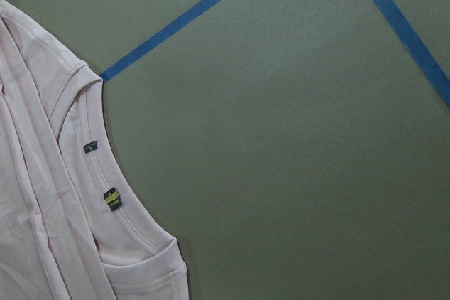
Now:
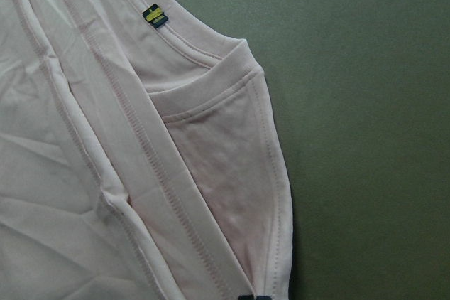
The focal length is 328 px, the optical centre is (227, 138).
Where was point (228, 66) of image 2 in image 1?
[161, 259]
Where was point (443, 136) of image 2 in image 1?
out of view
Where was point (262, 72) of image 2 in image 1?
[184, 271]
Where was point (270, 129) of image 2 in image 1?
out of view
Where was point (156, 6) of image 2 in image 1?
[114, 190]
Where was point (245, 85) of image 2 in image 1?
[170, 279]
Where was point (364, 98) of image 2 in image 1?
out of view
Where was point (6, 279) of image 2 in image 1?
out of view
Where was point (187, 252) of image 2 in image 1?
out of view
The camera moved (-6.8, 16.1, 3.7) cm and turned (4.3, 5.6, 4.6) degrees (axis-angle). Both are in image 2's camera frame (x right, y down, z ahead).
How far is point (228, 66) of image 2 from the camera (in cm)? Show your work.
Same point in image 1: (161, 259)
Lens distortion: small
With the camera's turn undone = (161, 259) rotated by (-4.3, -5.6, -4.6) degrees = (136, 298)
Shift in y = 298 - 66 = 232 px
Pixels from centre = 298 - 138 = 160 px
Depth = (focal length * move down - pixels from centre * move ahead) / shift = (328 * 16.1 - 160 * 3.7) / 232 = (5280.8 - 592) / 232 = 4688.8 / 232 = 20.2 cm
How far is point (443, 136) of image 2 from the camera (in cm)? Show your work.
Same point in image 1: out of view, so can't triangulate
Depth by eye ≈ 17.1 cm
